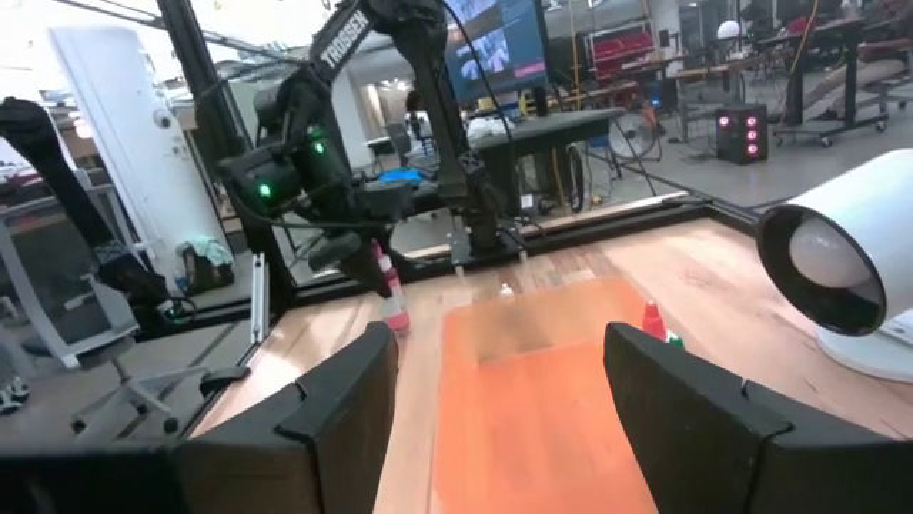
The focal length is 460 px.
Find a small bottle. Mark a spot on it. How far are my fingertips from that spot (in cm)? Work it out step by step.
Where the fingertips would meet: pixel (503, 339), depth ≈ 10.9 cm
Small bottle: pixel (394, 311), depth ≈ 58.4 cm
Ahead = object depth − fingertip depth = 58.4 − 10.9 = 47.5 cm
Right of the fingertips ≈ -9.1 cm
Down from the fingertips ≈ 4.7 cm
Distance = √(ahead² + right² + down²) = √(47.5² + (-9.1)² + 4.7²) = 48.6 cm
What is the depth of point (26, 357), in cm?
200.1
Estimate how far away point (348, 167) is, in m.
0.533
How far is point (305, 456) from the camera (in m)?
0.058
